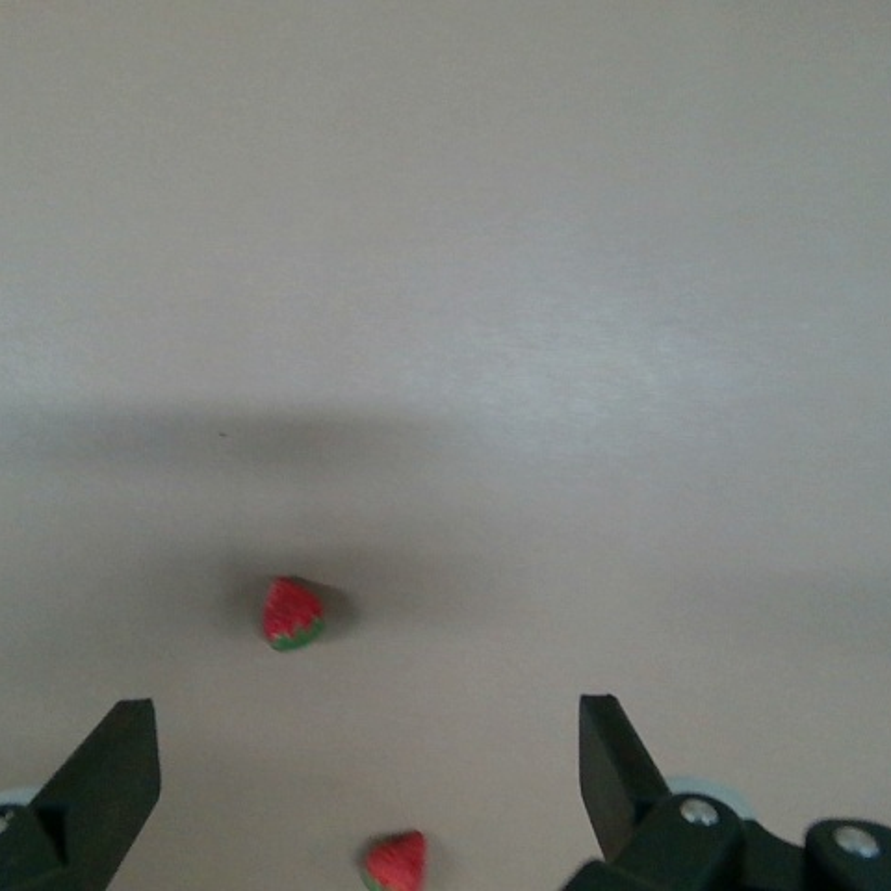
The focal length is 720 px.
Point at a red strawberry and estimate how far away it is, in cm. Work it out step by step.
Location: (294, 620)
Endpoints: (293, 581), (293, 648)
Apparent size = 648 − 581 = 67 px
Real size ≈ 3.4 cm
Distance from the camera = focal length × real size / apparent size = 720 × 3.4 / 67 = 36.5 cm
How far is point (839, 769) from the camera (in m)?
0.389
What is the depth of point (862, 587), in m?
0.381
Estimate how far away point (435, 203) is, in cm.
37.0
